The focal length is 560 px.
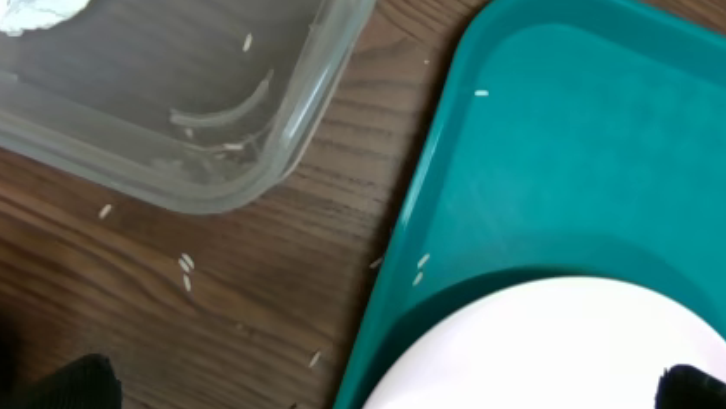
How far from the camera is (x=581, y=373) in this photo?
238mm

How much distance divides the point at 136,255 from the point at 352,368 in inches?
3.74

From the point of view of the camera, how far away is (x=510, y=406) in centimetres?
23.6

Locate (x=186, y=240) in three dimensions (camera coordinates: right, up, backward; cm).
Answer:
(-6.9, -1.4, -22.5)

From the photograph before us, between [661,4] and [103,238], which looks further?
[661,4]

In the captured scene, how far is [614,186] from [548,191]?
1.21 inches

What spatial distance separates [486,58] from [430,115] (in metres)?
0.033

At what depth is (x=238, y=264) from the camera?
22.7 centimetres

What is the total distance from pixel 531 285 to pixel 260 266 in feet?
0.355

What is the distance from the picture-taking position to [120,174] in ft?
0.405

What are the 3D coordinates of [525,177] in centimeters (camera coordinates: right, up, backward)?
(7.0, 1.1, -23.7)

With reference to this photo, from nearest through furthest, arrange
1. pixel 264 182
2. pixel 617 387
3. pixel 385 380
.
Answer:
pixel 264 182 < pixel 385 380 < pixel 617 387

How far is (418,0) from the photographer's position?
23.2 centimetres

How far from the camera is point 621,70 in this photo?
23.9 centimetres

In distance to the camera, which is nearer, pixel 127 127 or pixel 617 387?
pixel 127 127

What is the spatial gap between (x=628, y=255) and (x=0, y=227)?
10.03 inches

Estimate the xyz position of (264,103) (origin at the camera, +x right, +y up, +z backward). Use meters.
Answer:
(-0.039, 0.040, -0.223)

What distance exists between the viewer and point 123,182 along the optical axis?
0.123 m

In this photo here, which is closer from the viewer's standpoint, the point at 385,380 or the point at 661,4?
the point at 385,380

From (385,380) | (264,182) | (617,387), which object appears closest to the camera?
(264,182)

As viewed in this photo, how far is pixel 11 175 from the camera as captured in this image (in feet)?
0.713

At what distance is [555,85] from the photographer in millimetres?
236

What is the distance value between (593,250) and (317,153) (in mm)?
126
